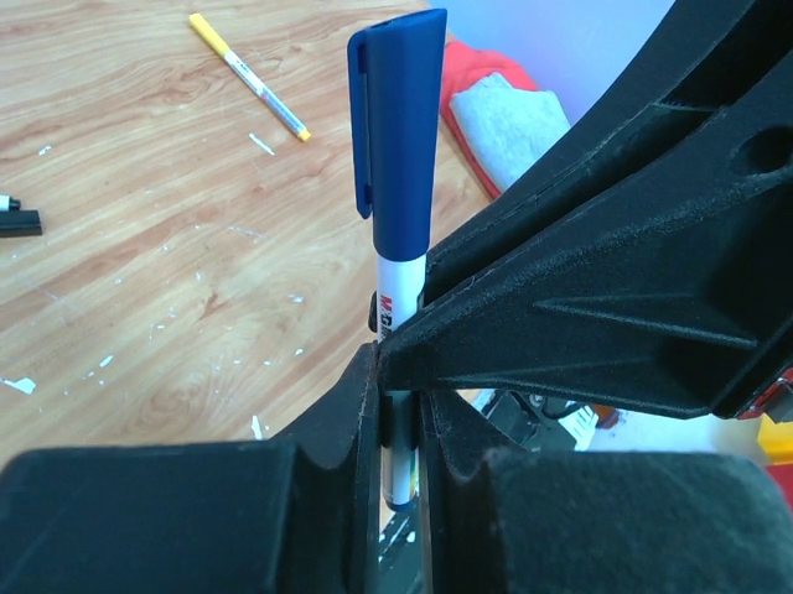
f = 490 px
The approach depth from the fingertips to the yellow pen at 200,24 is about 36.8 cm.
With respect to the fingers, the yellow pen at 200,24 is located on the left.
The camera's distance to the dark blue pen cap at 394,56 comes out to 7.0 cm.
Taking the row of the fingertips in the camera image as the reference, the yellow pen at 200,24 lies above it.
